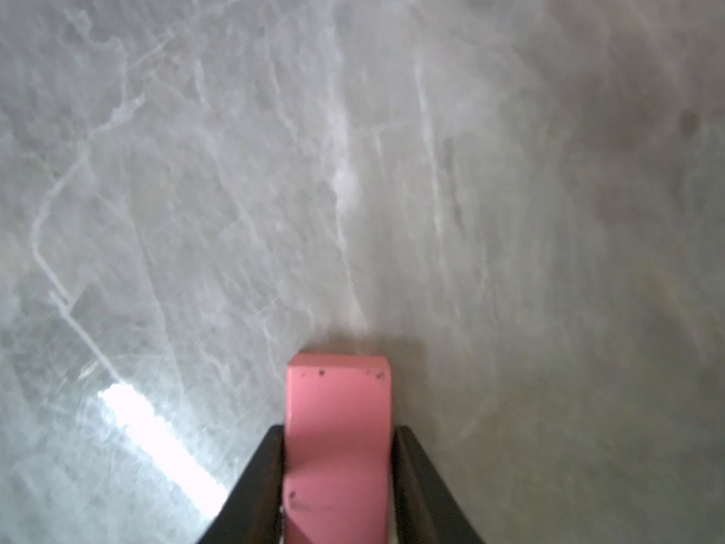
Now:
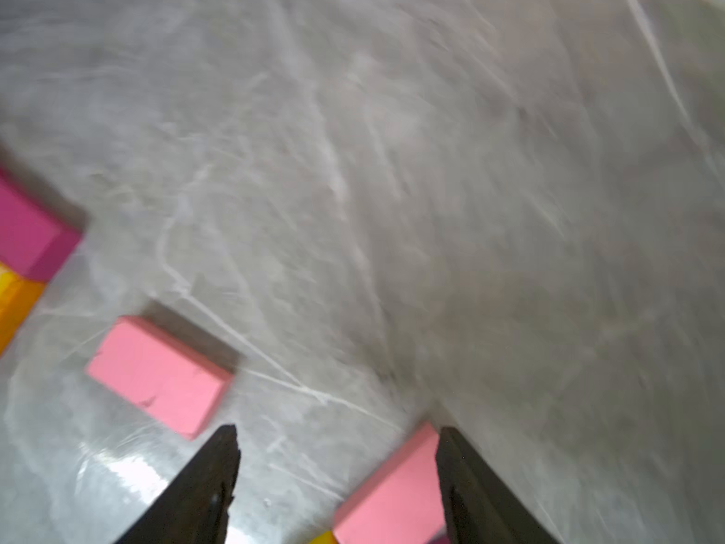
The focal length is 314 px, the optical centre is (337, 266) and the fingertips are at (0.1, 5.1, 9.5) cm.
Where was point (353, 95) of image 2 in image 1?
[404, 27]
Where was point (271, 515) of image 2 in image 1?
out of view
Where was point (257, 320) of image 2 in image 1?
[171, 381]
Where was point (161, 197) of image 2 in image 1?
[49, 140]
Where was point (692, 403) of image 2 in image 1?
out of view
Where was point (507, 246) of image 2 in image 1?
[604, 352]
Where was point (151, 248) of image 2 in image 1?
[22, 225]
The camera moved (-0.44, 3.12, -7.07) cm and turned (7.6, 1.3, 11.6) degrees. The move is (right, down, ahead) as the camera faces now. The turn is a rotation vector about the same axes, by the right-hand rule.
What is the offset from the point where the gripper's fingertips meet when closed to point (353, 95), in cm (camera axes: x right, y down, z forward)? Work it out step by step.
In image 1: (404, 27)
Lens distortion: small, but non-square pixels can throw off triangulation
Depth ≈ 18.4 cm
Right of the camera ≈ 0.9 cm
Down from the camera ≈ -9.4 cm
Offset = (right, down, depth) − fingertips = (0.9, -9.4, 18.4) − (0.1, 5.1, 9.5) = (0.8, -14.5, 8.9) cm
Is that point where the fingertips would close? no
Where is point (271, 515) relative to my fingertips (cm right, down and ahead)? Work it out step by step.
In image 1: out of view, so can't triangulate
Depth ≈ 15.0 cm
Right of the camera ≈ -3.2 cm
Down from the camera ≈ 11.1 cm
Offset = (right, down, depth) − fingertips = (-3.2, 11.1, 15.0) − (0.1, 5.1, 9.5) = (-3.3, 6.0, 5.5) cm
Is that point where the fingertips would close? no
